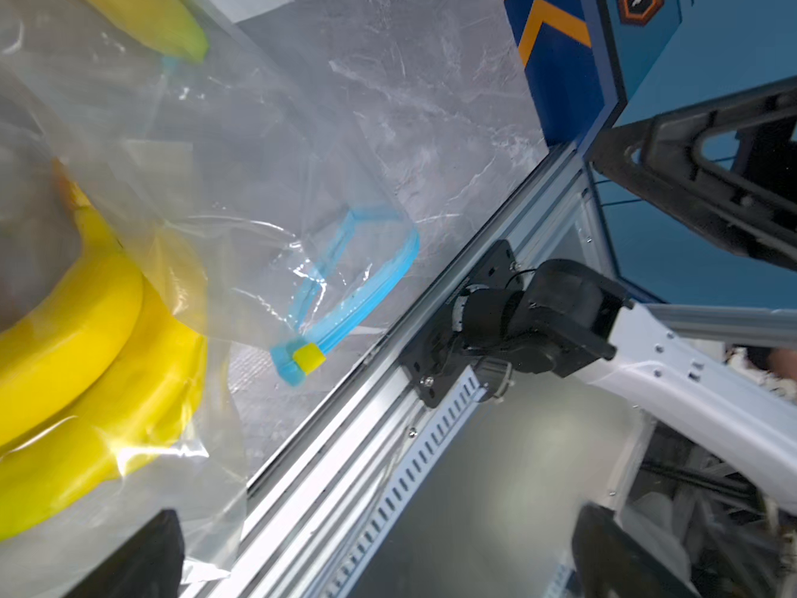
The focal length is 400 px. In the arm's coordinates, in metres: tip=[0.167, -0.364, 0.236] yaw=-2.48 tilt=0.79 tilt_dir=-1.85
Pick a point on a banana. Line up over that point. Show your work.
Banana: at (133, 410)
Going straight down, the gripper lands at: (206, 400)
Offset right in the picture ≈ -0.033 m
Offset up in the picture ≈ 0.003 m
Picture right, in the arm's axes = (cos(yaw), sin(yaw)) = (cos(-2.48), sin(-2.48)) = (-0.789, -0.614)
Picture up, in the arm's axes = (-sin(yaw), cos(yaw)) = (0.614, -0.789)
Move = offset right * picture right + offset up * picture up = -0.033 * (-0.789, -0.614) + 0.003 * (0.614, -0.789) = (0.028, 0.018) m
Target = tip + move = (0.167, -0.364) + (0.028, 0.018) = (0.195, -0.346) m
Distance to move = sqrt(0.028^2 + 0.018^2) = 0.033 m
Lined up to begin with (within 0.02 m)? 0.033 >= 0.02, so no
